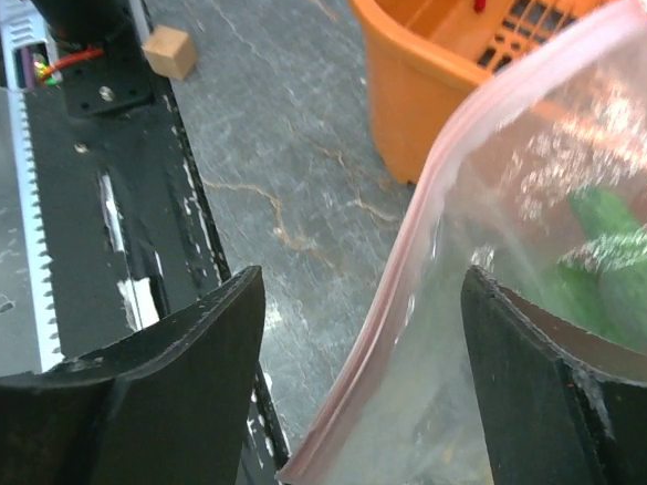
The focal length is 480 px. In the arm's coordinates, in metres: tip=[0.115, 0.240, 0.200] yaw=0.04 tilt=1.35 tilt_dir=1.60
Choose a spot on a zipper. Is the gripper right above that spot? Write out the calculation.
Zipper: at (396, 267)
Where the gripper would land: (359, 372)
Offset right in the image: about 0.010 m
Offset up in the image: about 0.002 m
Image right, in the arm's axes = (cos(yaw), sin(yaw)) = (cos(0.04), sin(0.04)) = (0.999, 0.040)
Image up, in the arm's axes = (-sin(yaw), cos(yaw)) = (-0.040, 0.999)
Move = offset right * image right + offset up * image up = 0.010 * (0.999, 0.040) + 0.002 * (-0.040, 0.999) = (0.010, 0.002) m
Target = tip + move = (0.115, 0.240) + (0.010, 0.002) = (0.125, 0.242) m
Length of the move = sqrt(0.010^2 + 0.002^2) = 0.010 m
Lined up (within 0.02 m)? 0.010 < 0.02, so yes
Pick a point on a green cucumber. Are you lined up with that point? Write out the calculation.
Green cucumber: at (637, 275)
Where the gripper would land: (359, 372)
Offset right in the image: about 0.117 m
Offset up in the image: about 0.017 m
Image right, in the arm's axes = (cos(yaw), sin(yaw)) = (cos(0.04), sin(0.04)) = (0.999, 0.040)
Image up, in the arm's axes = (-sin(yaw), cos(yaw)) = (-0.040, 0.999)
Move = offset right * image right + offset up * image up = 0.117 * (0.999, 0.040) + 0.017 * (-0.040, 0.999) = (0.116, 0.022) m
Target = tip + move = (0.115, 0.240) + (0.116, 0.022) = (0.231, 0.262) m
Length of the move = sqrt(0.116^2 + 0.022^2) = 0.118 m
Lined up (within 0.02 m)? 0.118 >= 0.02, so no
